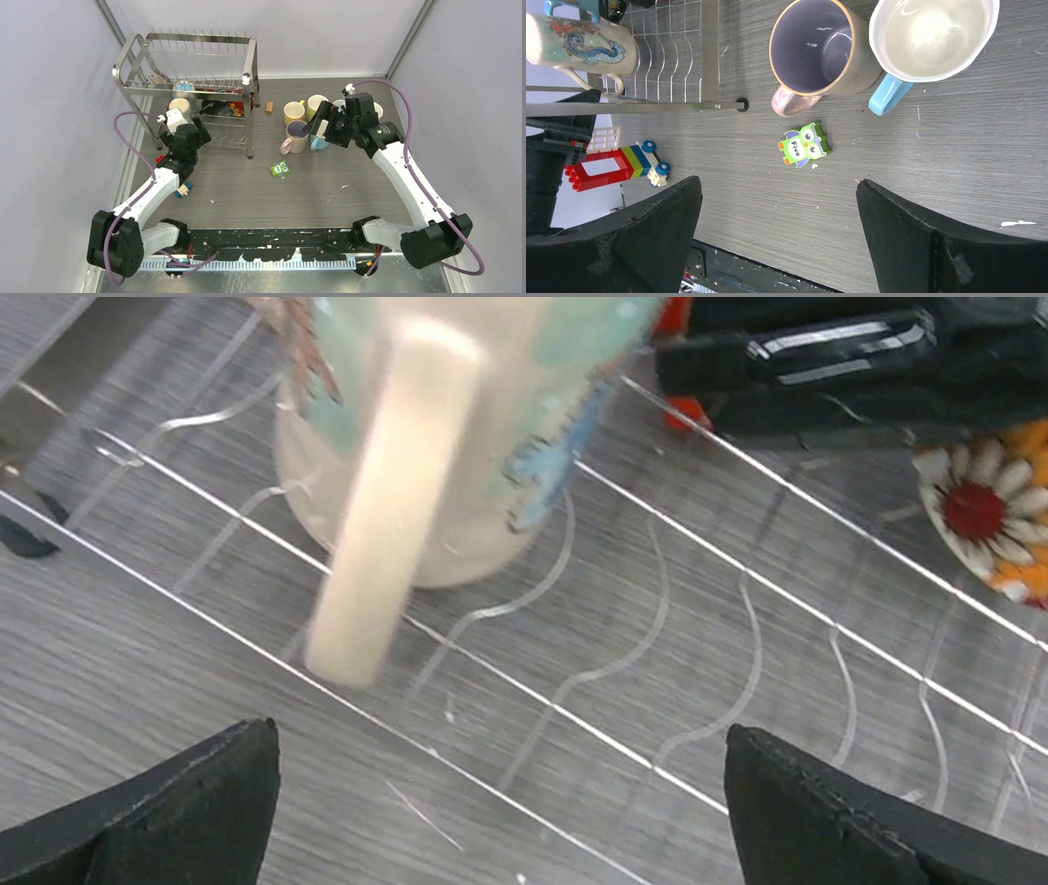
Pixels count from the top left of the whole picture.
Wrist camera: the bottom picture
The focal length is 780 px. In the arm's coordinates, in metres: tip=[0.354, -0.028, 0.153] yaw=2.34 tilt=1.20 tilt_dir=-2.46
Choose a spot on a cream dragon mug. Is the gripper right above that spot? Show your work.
Cream dragon mug: at (473, 383)
Going straight down, the gripper lands at: (422, 822)
Offset right in the picture ~ -0.011 m (measured in the arm's xy plane; from this camera angle, the point appears right of the landing spot)
Offset up in the picture ~ 0.065 m
Picture right, in the arm's axes = (cos(yaw), sin(yaw)) = (cos(2.34), sin(2.34)) = (-0.696, 0.718)
Picture up, in the arm's axes = (-sin(yaw), cos(yaw)) = (-0.718, -0.696)
Move = offset right * picture right + offset up * picture up = -0.011 * (-0.696, 0.718) + 0.065 * (-0.718, -0.696) = (-0.039, -0.053) m
Goal = tip + move = (0.354, -0.028) + (-0.039, -0.053) = (0.315, -0.081) m
Length of the move = sqrt((-0.039)**2 + (-0.053)**2) = 0.066 m
Lined up (within 0.02 m)? 0.066 >= 0.02, so no
